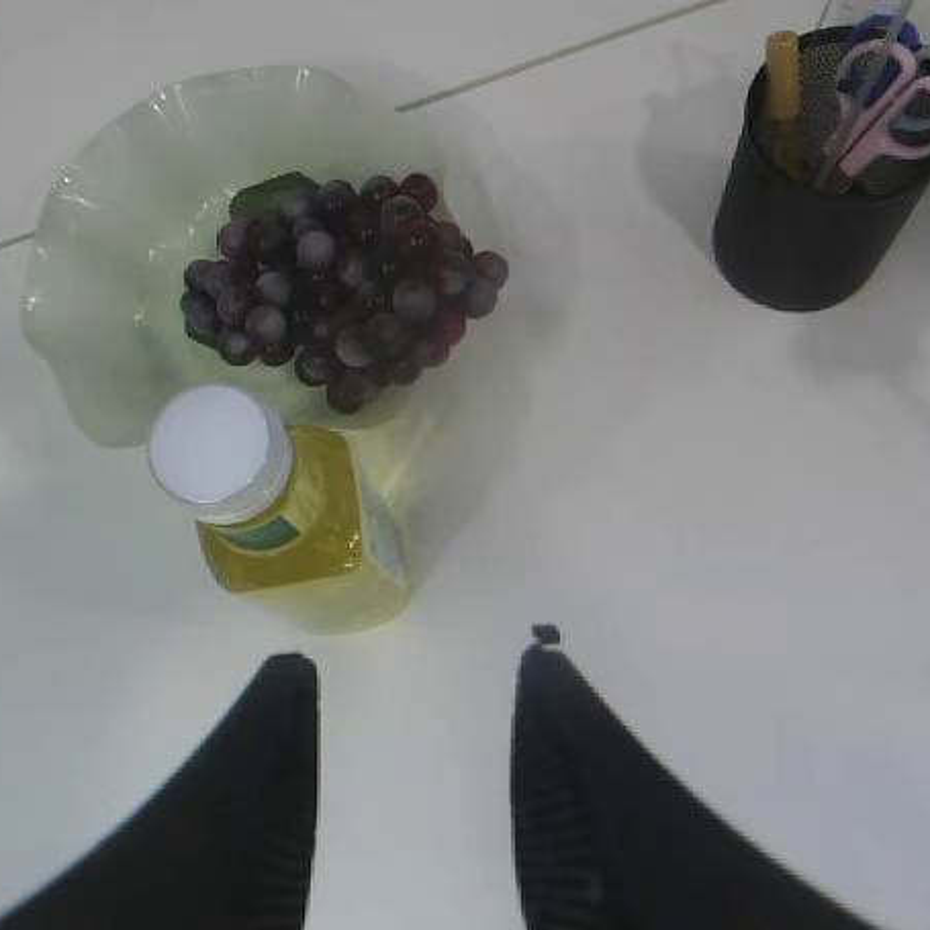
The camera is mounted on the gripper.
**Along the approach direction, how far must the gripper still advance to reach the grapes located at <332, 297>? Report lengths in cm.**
Looks like 36.1cm.

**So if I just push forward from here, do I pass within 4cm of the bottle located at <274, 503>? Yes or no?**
No.

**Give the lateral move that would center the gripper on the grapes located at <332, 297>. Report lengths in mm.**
Should be 35mm to the left.

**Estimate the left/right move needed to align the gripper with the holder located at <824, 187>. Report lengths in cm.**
My estimate is 18.0cm to the right.

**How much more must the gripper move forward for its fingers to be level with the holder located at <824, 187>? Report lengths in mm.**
Roughly 352mm ahead of the tips.

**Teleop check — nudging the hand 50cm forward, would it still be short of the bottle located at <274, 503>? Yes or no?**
No.

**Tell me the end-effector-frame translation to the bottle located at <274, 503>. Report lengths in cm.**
It's 4.2cm to the left, 5.1cm down and 19.0cm forward.

